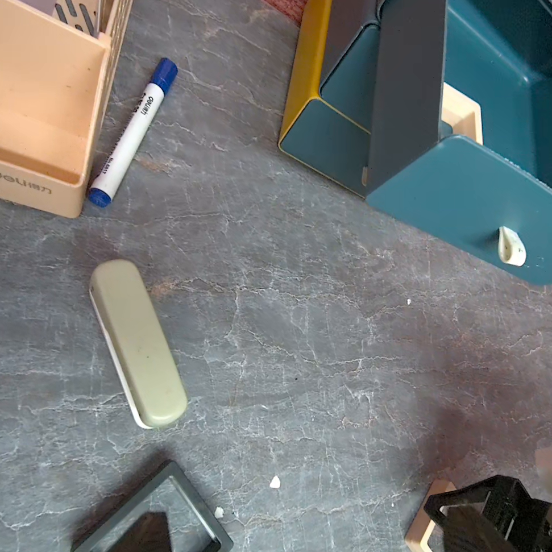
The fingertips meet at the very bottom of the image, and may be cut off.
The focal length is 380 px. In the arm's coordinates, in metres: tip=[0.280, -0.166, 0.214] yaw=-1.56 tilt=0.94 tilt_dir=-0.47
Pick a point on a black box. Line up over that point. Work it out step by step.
Black box: pixel (203, 533)
Going straight down, the gripper lands at: (150, 481)
Error right in the image ≈ 0.043 m
Error up in the image ≈ -0.034 m
Image right, in the arm's axes = (cos(yaw), sin(yaw)) = (cos(-1.56), sin(-1.56)) = (0.011, -1.000)
Image up, in the arm's axes = (-sin(yaw), cos(yaw)) = (1.000, 0.011)
Move = error right × image right + error up × image up = 0.043 × (0.011, -1.000) + (-0.034) × (1.000, 0.011) = (-0.034, -0.043) m
Goal = tip + move = (0.280, -0.166) + (-0.034, -0.043) = (0.246, -0.209) m
Distance to move = √((-0.034)² + (-0.043)²) = 0.055 m
Lined up before the move (within 0.02 m)? 0.055 ≥ 0.02, so no
